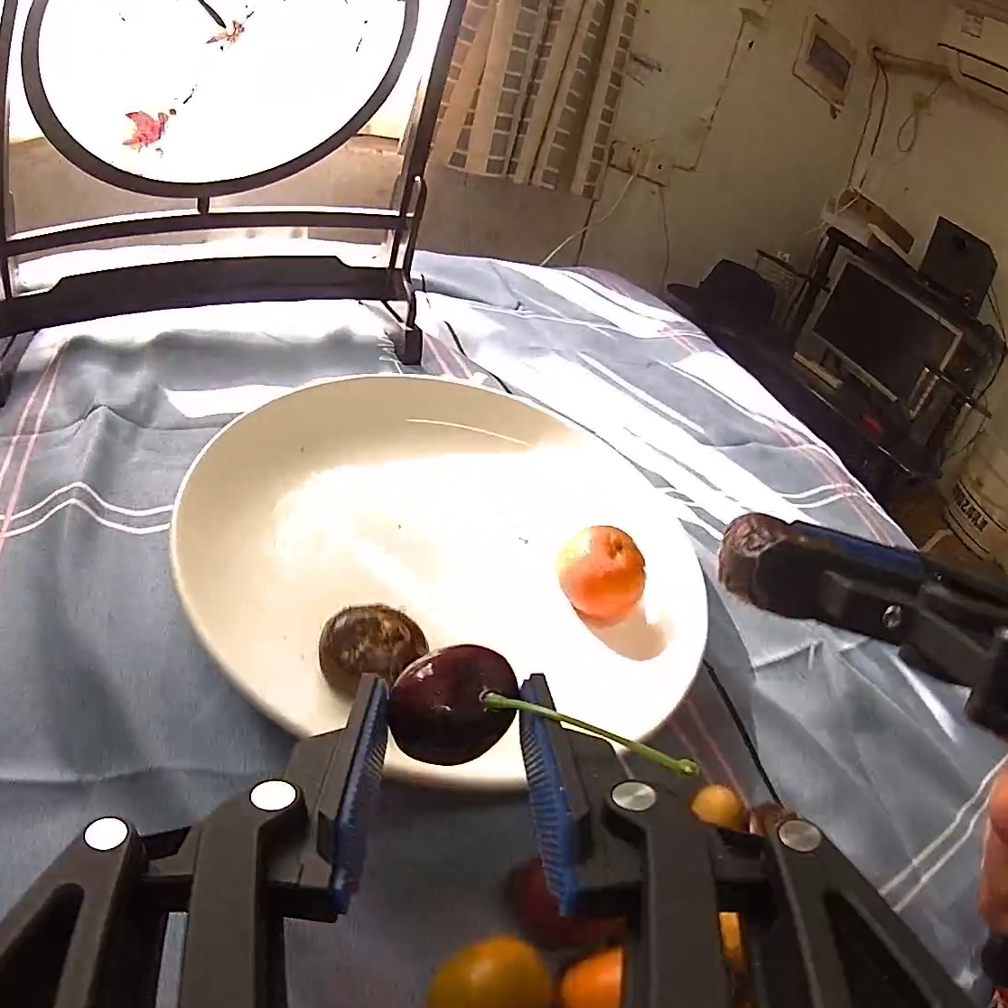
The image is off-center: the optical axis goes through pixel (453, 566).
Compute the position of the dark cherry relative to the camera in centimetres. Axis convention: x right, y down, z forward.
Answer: 0.0, 3.1, 11.4
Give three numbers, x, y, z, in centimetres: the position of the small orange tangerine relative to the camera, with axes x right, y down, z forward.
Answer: 6.9, 0.8, 24.5
